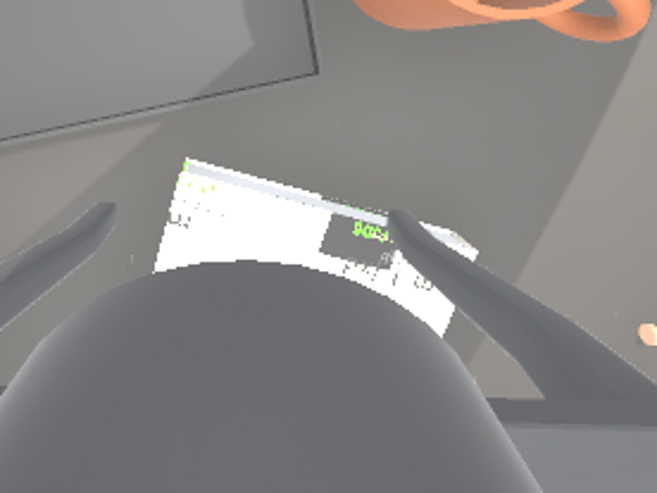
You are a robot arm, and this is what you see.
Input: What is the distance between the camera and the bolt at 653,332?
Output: About 31.9cm.
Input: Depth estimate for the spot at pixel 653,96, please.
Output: Roughly 27.2cm from the viewpoint.
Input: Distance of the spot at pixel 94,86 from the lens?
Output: That's 21.1cm.
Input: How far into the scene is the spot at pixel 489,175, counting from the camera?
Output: 27.2cm.
